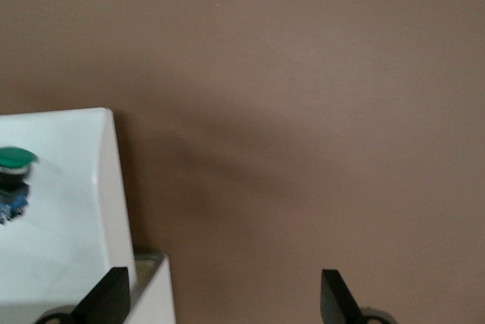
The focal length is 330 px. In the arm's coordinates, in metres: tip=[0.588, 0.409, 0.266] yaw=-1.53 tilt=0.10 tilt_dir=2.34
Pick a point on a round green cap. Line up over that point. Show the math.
Round green cap: at (9, 157)
Where the gripper would land: (255, 166)
Error right in the picture ≈ -0.259 m
Error up in the picture ≈ 0.029 m
Picture right, in the arm's axes = (cos(yaw), sin(yaw)) = (cos(-1.53), sin(-1.53)) = (0.041, -0.999)
Picture up, in the arm's axes = (-sin(yaw), cos(yaw)) = (0.999, 0.041)
Move = error right × picture right + error up × picture up = -0.259 × (0.041, -0.999) + 0.029 × (0.999, 0.041) = (0.018, 0.260) m
Target = tip + move = (0.588, 0.409) + (0.018, 0.260) = (0.606, 0.669) m
Length of the move = √(0.018² + 0.260²) = 0.261 m
Lined up already (within 0.02 m)? 0.261 ≥ 0.02, so no
